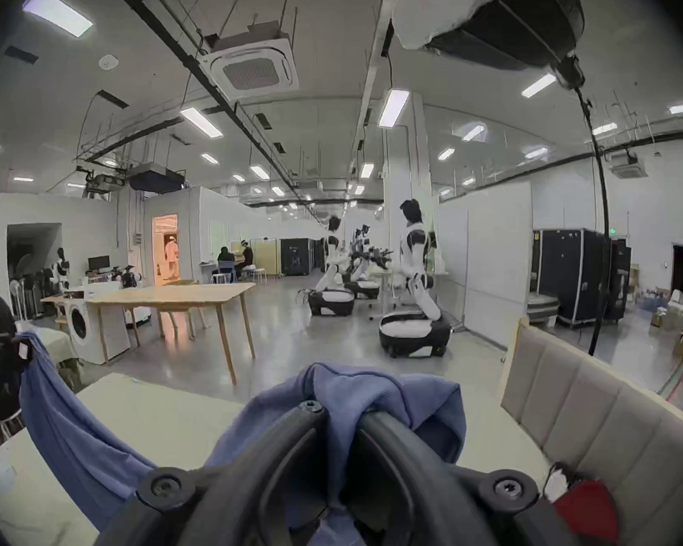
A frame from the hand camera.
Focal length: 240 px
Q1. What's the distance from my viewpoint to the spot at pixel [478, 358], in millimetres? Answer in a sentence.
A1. The spot at pixel [478, 358] appears at a camera distance of 2022 millimetres.

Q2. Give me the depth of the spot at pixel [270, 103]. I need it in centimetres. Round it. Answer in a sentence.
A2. Along the camera's viewing axis, the spot at pixel [270, 103] is 521 centimetres out.

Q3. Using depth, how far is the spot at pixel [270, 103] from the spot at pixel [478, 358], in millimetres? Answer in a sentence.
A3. As the crow flies, the spot at pixel [270, 103] to the spot at pixel [478, 358] is 7035 millimetres.

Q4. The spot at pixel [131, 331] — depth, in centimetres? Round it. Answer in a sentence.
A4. In this image, the depth of the spot at pixel [131, 331] is roughly 255 centimetres.

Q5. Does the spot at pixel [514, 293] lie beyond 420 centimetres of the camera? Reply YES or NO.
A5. NO

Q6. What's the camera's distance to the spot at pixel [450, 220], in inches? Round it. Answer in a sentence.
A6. The distance from the camera to the spot at pixel [450, 220] is 123 inches.

